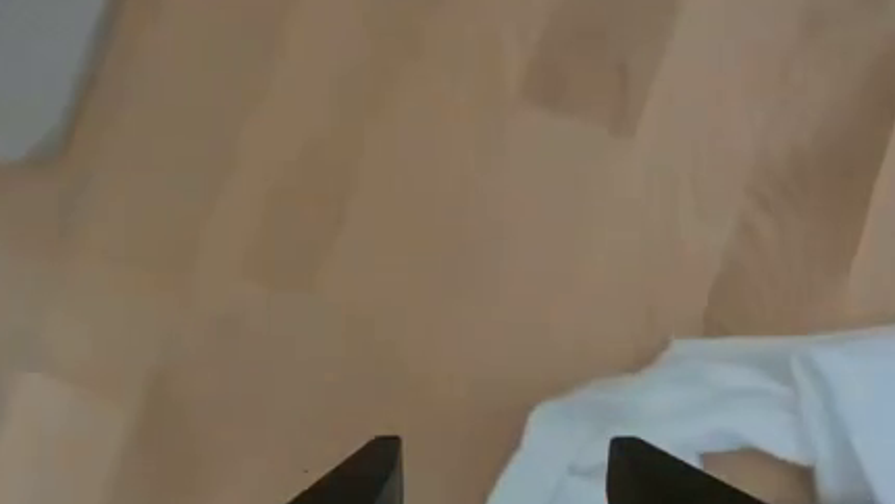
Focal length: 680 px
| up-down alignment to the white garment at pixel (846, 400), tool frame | down by 3.4 cm |
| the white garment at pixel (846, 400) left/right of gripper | right |
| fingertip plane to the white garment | 10.7 cm |
